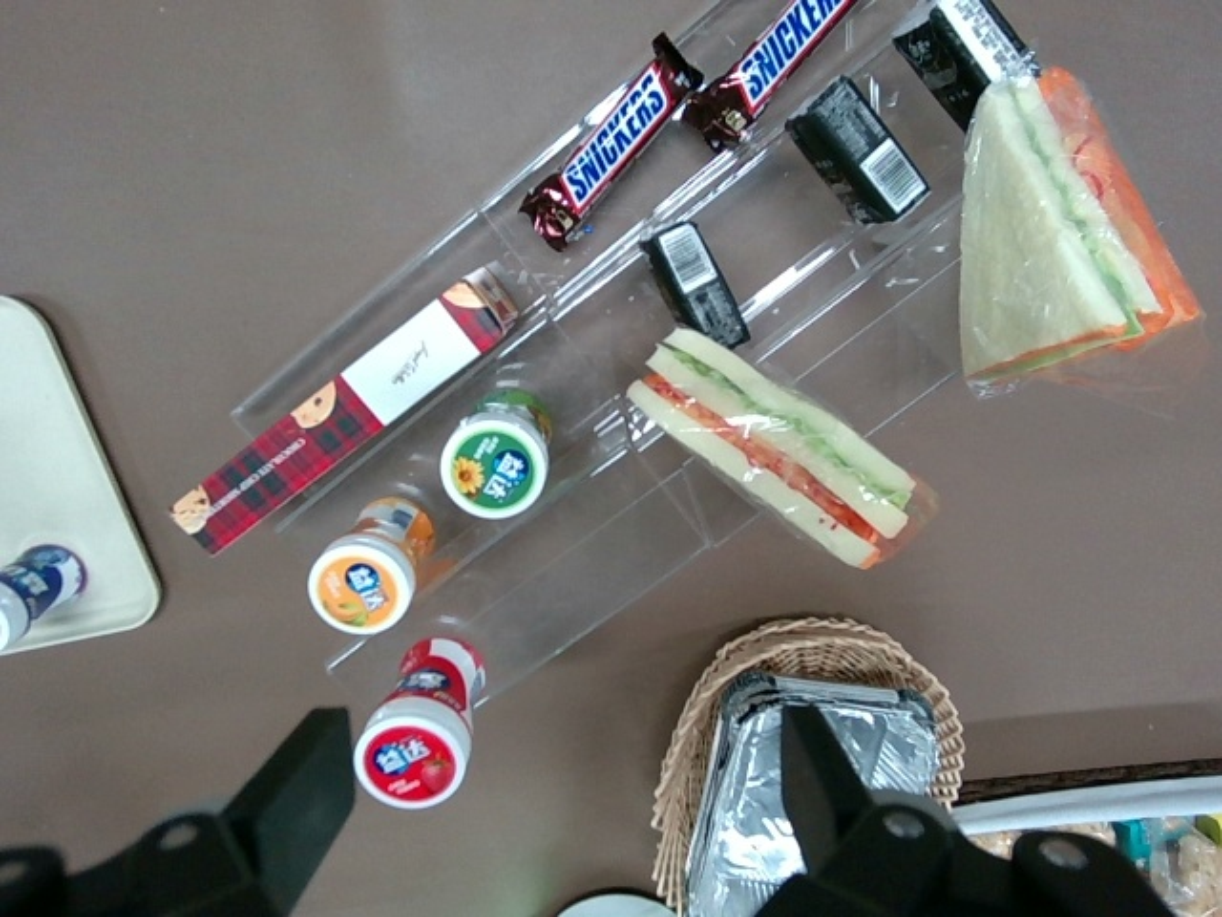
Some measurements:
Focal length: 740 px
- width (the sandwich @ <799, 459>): 5.0 cm.
